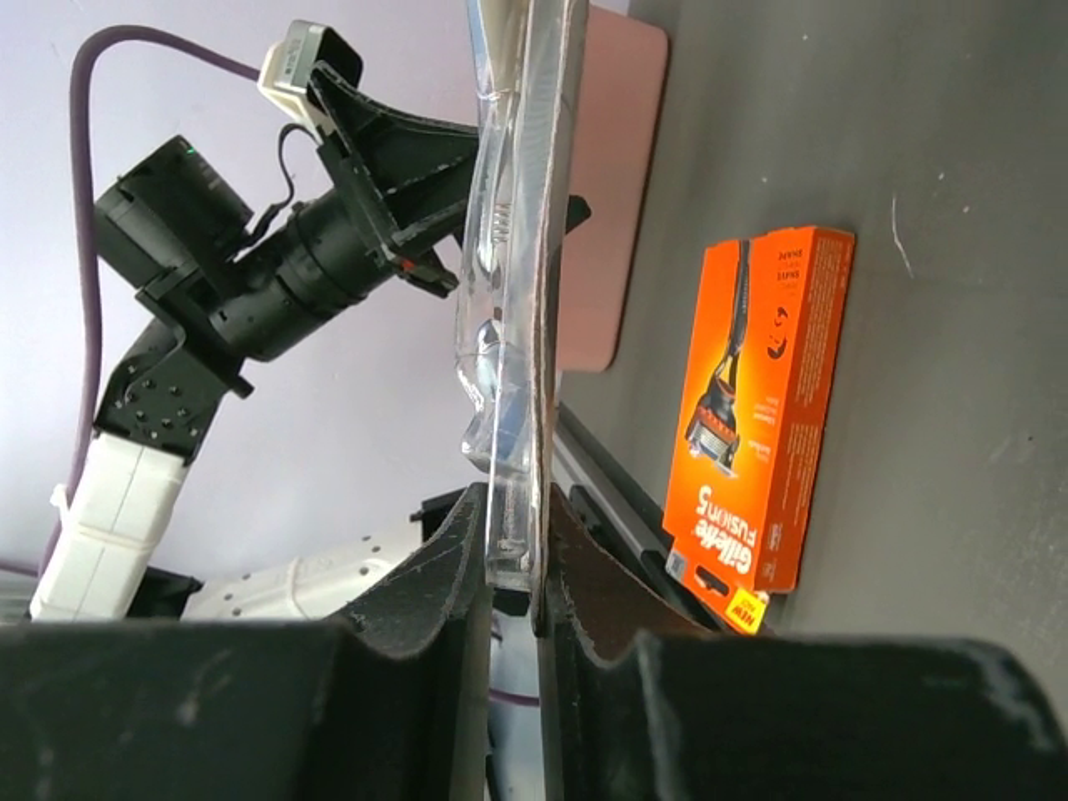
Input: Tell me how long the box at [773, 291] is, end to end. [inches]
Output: 7.9 inches, roughly.
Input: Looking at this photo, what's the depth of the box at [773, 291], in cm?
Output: It's 32.3 centimetres away.
